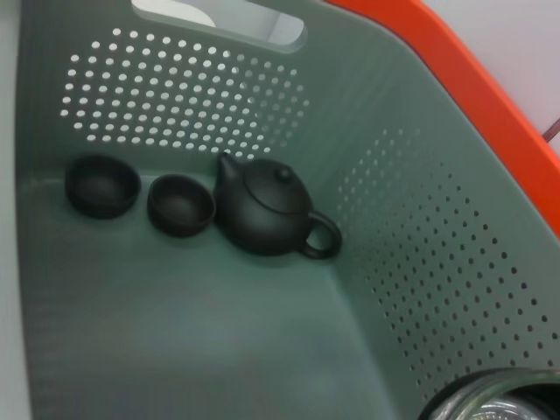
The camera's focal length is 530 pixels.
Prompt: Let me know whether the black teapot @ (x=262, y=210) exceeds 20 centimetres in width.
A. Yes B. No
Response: B. No

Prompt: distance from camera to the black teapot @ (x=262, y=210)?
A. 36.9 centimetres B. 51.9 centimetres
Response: A. 36.9 centimetres

